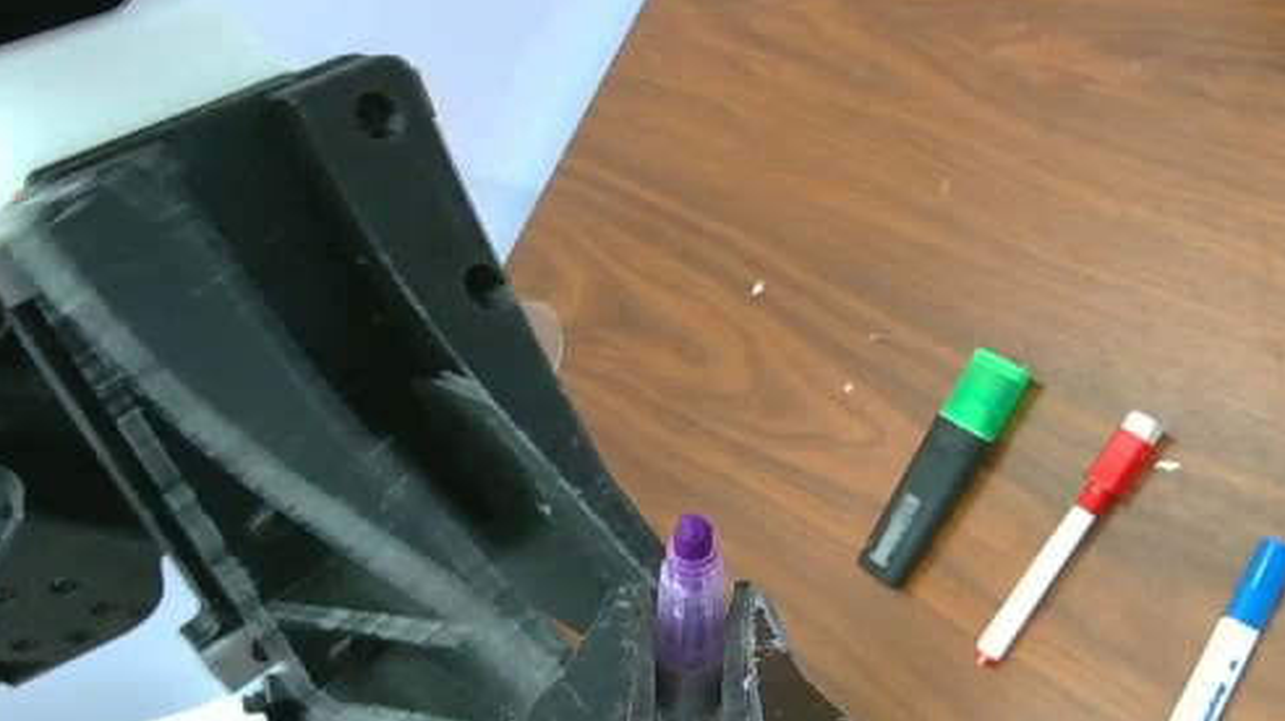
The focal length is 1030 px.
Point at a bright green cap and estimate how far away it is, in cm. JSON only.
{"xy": [980, 406], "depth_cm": 41.7}
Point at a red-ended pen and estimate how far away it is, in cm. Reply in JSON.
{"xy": [1137, 434], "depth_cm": 37.7}
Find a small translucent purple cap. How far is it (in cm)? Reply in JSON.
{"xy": [696, 539], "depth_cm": 12.5}
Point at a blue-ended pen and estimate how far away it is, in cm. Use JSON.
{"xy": [1260, 591], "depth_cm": 34.1}
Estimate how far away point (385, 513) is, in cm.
15.2
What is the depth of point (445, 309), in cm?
16.7
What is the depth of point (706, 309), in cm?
55.8
